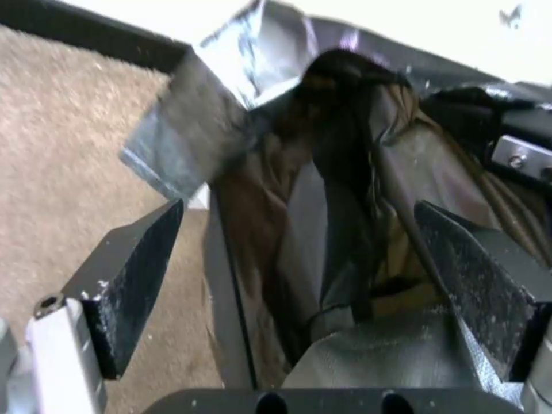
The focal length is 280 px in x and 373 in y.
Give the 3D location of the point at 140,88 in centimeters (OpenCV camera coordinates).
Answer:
(-23.0, -15.5, 47.4)

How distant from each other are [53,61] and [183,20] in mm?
201

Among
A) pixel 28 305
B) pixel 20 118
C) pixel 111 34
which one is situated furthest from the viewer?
pixel 111 34

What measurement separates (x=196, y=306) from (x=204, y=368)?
62 millimetres

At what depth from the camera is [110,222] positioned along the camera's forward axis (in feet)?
1.233

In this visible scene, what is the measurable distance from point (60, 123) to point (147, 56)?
0.533 ft

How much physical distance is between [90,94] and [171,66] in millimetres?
137

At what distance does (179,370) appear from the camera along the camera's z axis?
0.352 meters

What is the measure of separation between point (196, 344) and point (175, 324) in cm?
3.4

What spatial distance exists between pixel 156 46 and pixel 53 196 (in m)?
0.245

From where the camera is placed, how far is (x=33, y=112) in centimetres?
38.3

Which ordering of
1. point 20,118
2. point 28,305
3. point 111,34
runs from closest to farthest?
point 28,305, point 20,118, point 111,34

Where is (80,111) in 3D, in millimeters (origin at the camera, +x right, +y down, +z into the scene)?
(-290, -109, 414)

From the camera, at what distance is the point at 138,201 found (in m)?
0.403

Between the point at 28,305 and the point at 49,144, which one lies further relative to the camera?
the point at 49,144

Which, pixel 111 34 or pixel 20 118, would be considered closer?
pixel 20 118

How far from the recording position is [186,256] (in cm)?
40.7

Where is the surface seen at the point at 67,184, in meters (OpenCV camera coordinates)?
(-0.276, -0.025, 0.369)

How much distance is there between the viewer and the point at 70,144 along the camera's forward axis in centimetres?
39.0

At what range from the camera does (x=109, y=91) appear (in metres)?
0.447

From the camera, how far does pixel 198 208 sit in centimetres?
43.8

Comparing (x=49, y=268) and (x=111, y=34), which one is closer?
(x=49, y=268)

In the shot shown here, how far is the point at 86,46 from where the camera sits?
452 millimetres
